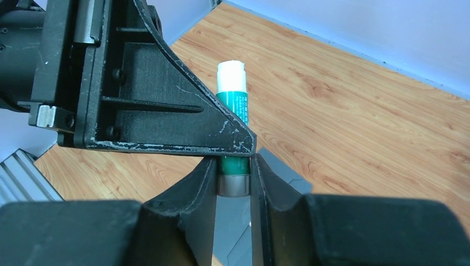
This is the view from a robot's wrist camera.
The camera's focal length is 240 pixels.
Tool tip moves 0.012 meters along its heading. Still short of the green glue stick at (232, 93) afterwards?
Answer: Yes
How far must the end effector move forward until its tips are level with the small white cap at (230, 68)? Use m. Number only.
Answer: 0.037
